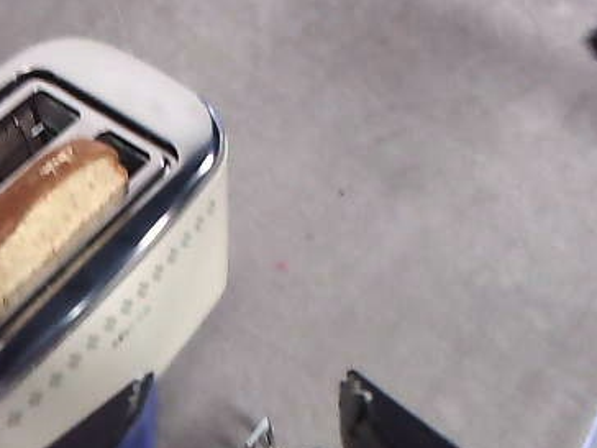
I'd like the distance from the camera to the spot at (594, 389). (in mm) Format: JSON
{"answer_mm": 555}
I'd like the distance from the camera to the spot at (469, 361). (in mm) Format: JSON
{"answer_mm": 560}
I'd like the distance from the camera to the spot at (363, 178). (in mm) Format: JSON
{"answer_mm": 652}
